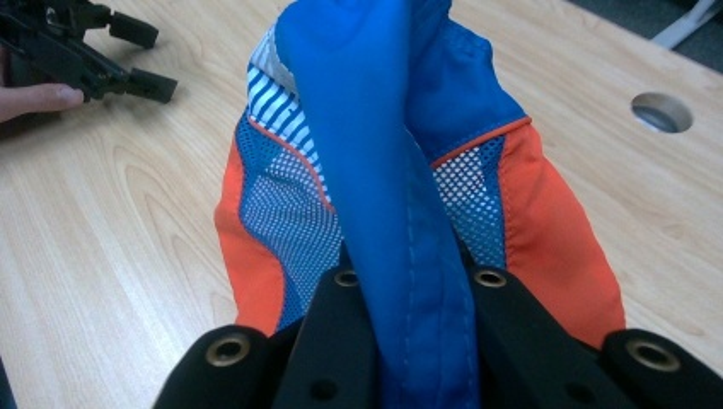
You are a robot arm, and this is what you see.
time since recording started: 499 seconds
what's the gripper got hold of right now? a blue and orange fabric item
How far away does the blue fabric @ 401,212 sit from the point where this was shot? 70 mm
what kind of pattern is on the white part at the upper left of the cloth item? blue and white stripes
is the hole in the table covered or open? the round hole in the table is open.
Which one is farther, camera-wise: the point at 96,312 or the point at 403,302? The point at 96,312
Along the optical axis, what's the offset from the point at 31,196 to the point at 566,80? 49 mm
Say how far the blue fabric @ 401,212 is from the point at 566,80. 365 mm
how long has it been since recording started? 499 seconds
